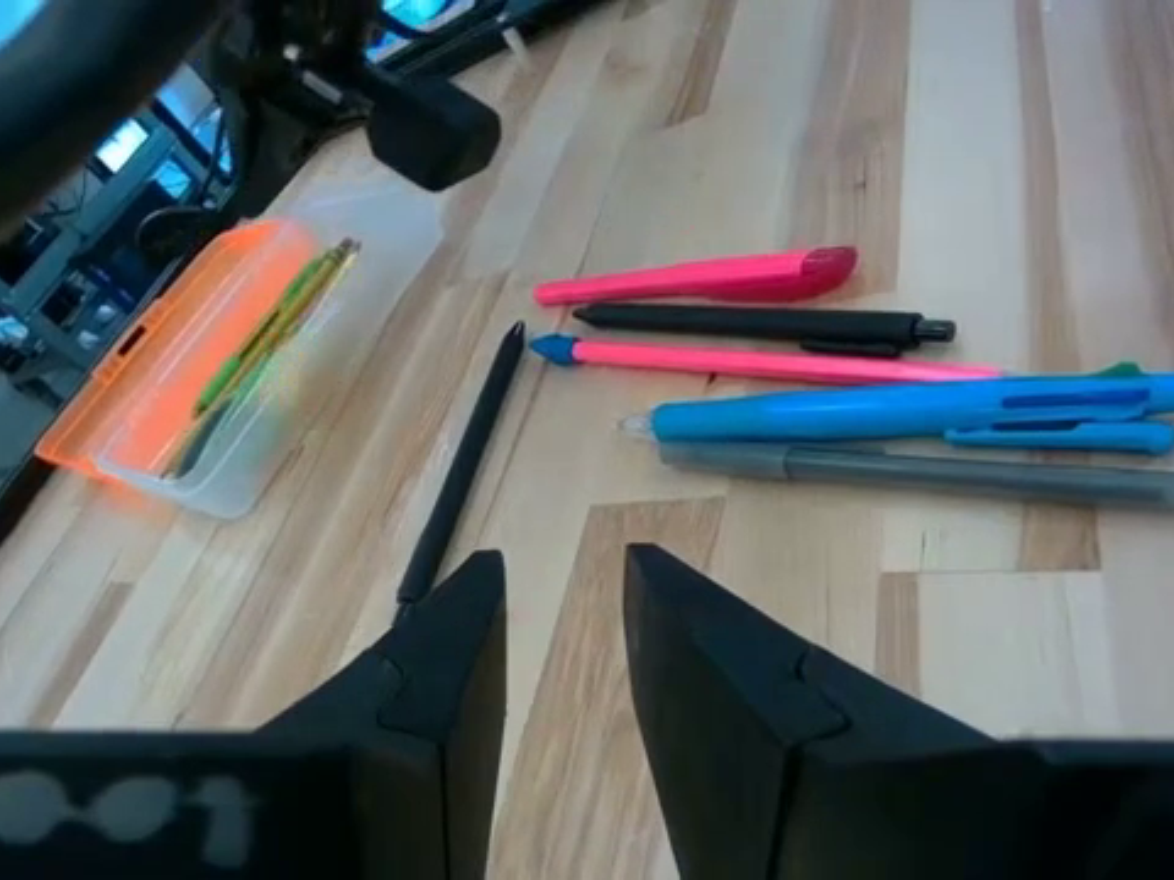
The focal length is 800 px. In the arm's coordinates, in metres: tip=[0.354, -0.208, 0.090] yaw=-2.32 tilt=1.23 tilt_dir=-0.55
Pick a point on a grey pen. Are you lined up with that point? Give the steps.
Grey pen: at (984, 480)
Going straight down, the gripper lands at: (780, 836)
Gap right in the image: about 0.070 m
Gap up in the image: about 0.065 m
Image right, in the arm's axes = (cos(yaw), sin(yaw)) = (cos(-2.32), sin(-2.32)) = (-0.681, -0.732)
Image up, in the arm's axes = (-sin(yaw), cos(yaw)) = (0.732, -0.681)
Move = gap right * image right + gap up * image up = 0.070 * (-0.681, -0.732) + 0.065 * (0.732, -0.681) = (0.000, -0.096) m
New position = tip + move = (0.354, -0.208) + (0.000, -0.096) = (0.354, -0.304) m
Distance to move = sqrt(0.000^2 + (-0.096)^2) = 0.096 m
Lined up (within 0.02 m)? 0.096 >= 0.02, so no
